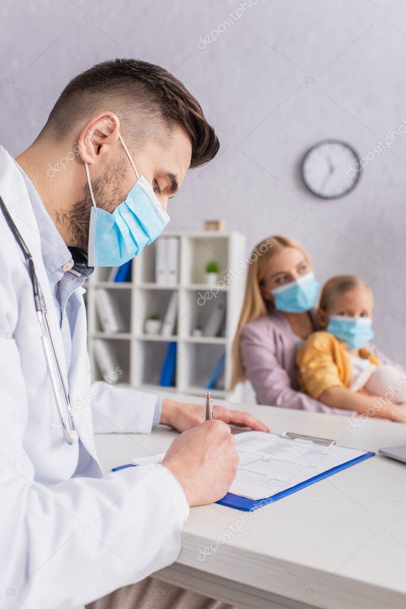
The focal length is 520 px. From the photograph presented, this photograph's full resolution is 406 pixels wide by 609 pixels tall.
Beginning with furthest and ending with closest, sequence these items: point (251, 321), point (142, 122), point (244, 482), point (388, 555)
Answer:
point (251, 321) > point (142, 122) > point (244, 482) > point (388, 555)

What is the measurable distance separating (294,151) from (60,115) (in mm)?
2609

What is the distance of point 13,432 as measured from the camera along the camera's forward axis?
64 centimetres

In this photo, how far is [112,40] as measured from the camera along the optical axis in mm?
3508

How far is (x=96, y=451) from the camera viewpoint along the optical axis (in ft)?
2.97

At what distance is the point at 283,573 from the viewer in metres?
0.58

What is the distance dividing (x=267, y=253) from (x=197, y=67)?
1948 millimetres

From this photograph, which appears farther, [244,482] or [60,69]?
[60,69]

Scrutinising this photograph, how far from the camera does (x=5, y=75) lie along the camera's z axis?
3.86m

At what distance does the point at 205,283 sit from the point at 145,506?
2891mm

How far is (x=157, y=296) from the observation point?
12.3 feet

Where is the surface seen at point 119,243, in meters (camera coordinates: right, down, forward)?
(-0.17, -0.13, 1.08)

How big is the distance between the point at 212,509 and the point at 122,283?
289 cm

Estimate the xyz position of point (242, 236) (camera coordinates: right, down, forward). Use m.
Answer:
(0.26, -0.46, 3.49)

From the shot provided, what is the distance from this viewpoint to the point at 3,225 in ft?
2.54

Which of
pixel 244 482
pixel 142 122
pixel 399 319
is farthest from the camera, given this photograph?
pixel 399 319

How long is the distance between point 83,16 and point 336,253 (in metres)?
2.29

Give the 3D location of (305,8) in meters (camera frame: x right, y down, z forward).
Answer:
(0.64, -1.86, 3.26)

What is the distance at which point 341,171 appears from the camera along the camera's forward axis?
3.28 meters

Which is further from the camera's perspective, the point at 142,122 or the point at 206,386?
the point at 206,386

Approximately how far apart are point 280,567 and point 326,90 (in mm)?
3268

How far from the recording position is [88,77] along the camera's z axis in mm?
1062

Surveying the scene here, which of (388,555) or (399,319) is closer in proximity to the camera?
(388,555)
